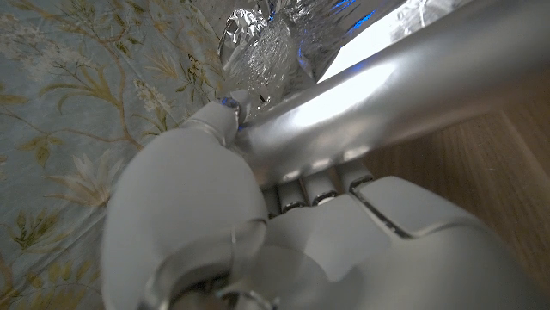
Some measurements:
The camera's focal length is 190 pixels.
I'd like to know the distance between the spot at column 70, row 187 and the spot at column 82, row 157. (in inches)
Estimated: 2.3 in.
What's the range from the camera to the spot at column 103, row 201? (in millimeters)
Looks like 398 mm.
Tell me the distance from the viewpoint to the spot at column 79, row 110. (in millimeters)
Roughly 399 mm from the viewpoint.
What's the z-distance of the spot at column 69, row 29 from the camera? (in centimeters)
About 42.5 cm from the camera.
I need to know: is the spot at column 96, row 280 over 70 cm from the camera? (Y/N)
N
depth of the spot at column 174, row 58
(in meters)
Somewhere near 0.637 m.
